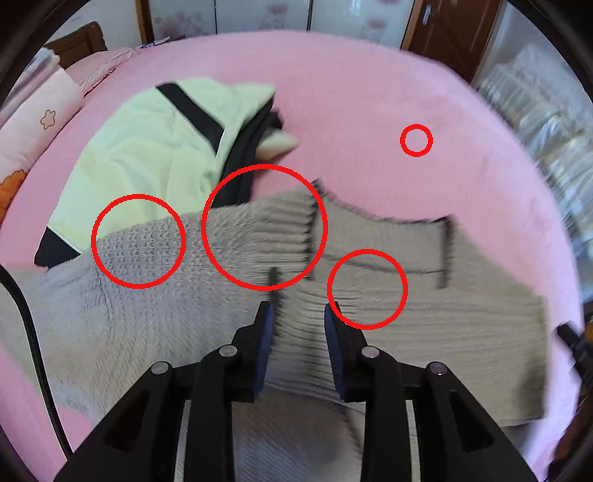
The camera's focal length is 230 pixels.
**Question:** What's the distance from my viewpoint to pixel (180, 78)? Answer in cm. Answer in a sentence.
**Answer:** Relative to the camera, pixel (180, 78) sits at a depth of 35.5 cm.

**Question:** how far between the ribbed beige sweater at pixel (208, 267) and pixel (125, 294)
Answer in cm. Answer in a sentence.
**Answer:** The distance from the ribbed beige sweater at pixel (208, 267) to pixel (125, 294) is 6.2 cm.

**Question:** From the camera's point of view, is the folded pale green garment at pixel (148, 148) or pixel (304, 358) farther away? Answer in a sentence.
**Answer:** Of pixel (304, 358) and the folded pale green garment at pixel (148, 148), the one with the larger depth is the folded pale green garment at pixel (148, 148).

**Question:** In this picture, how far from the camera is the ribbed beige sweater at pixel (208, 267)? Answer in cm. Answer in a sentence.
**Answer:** Looking through the camera, the ribbed beige sweater at pixel (208, 267) is about 13.1 cm away.

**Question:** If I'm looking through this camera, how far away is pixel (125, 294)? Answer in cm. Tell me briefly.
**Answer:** The depth of pixel (125, 294) is 11.6 cm.

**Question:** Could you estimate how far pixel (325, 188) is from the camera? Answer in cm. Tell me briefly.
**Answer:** Looking through the camera, pixel (325, 188) is about 21.1 cm away.

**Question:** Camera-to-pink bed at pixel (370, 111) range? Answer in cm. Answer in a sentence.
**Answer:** Seen from the camera, the pink bed at pixel (370, 111) lies at a depth of 29.4 cm.

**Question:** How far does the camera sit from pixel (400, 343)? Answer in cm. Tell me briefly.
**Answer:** The camera sees pixel (400, 343) at a depth of 14.1 cm.

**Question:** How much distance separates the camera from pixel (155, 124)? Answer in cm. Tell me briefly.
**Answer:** Looking through the camera, pixel (155, 124) is about 19.8 cm away.

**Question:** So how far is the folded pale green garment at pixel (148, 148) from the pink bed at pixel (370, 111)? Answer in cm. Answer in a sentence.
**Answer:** The distance of the folded pale green garment at pixel (148, 148) from the pink bed at pixel (370, 111) is about 31.3 cm.

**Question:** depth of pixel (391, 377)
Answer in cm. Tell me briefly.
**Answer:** The depth of pixel (391, 377) is 6.1 cm.

